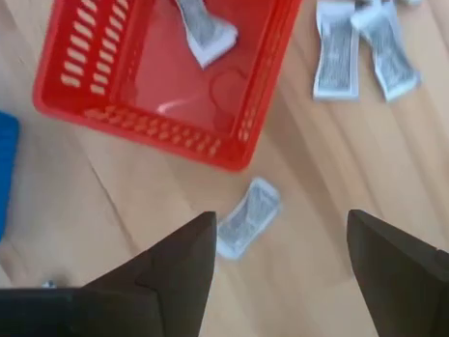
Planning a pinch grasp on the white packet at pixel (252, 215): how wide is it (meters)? About 0.025 m.
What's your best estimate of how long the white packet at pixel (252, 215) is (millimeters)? About 60 mm.
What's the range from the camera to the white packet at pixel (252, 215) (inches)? About 8.6 in.
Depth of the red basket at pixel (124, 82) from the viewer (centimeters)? About 20.7 cm.
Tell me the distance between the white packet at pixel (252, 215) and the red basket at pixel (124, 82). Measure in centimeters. About 12.4 cm.
